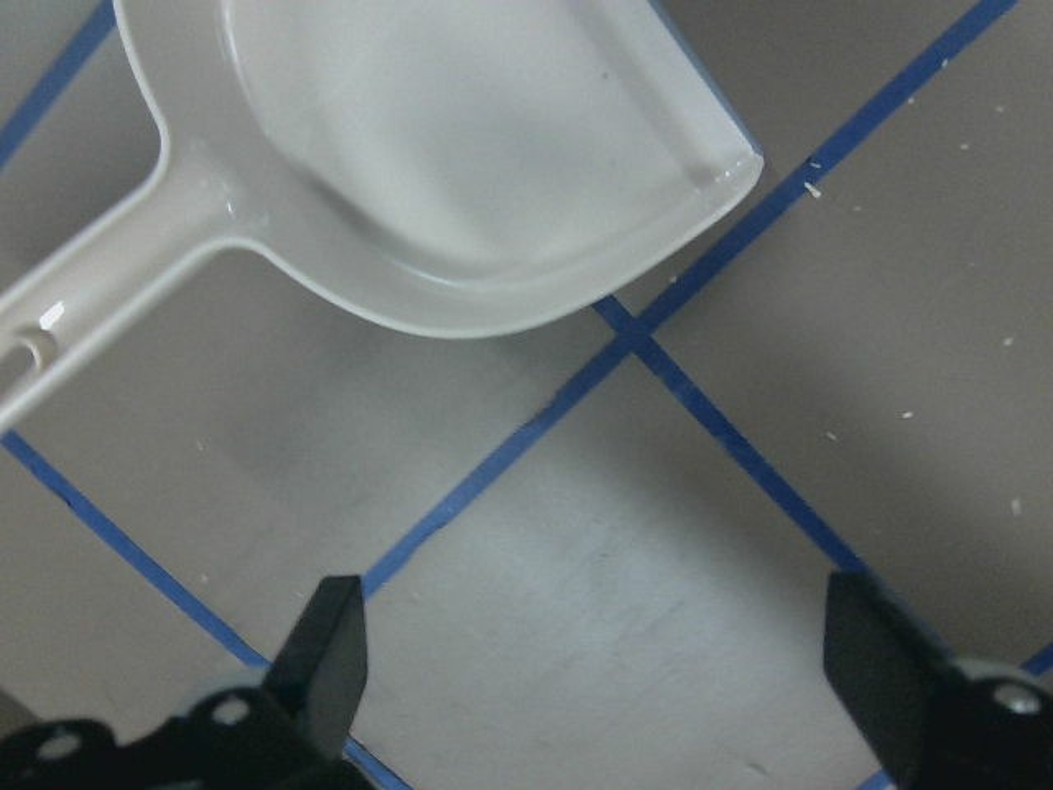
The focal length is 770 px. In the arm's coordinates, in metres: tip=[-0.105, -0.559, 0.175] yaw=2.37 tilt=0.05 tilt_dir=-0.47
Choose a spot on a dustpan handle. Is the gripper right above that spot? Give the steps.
Dustpan handle: pixel (115, 270)
Going straight down, the gripper lands at: (593, 392)
Gap right in the image ≈ -0.167 m
Gap up in the image ≈ 0.059 m
Image right, in the arm's axes = (cos(yaw), sin(yaw)) = (cos(2.37), sin(2.37)) = (-0.717, 0.697)
Image up, in the arm's axes = (-sin(yaw), cos(yaw)) = (-0.697, -0.717)
Move = gap right × image right + gap up × image up = -0.167 × (-0.717, 0.697) + 0.059 × (-0.697, -0.717) = (0.079, -0.159) m
New position = tip + move = (-0.105, -0.559) + (0.079, -0.159) = (-0.026, -0.718) m
Distance to move = √(0.079² + (-0.159)²) = 0.178 m
Lined up (within 0.02 m)? 0.178 ≥ 0.02, so no
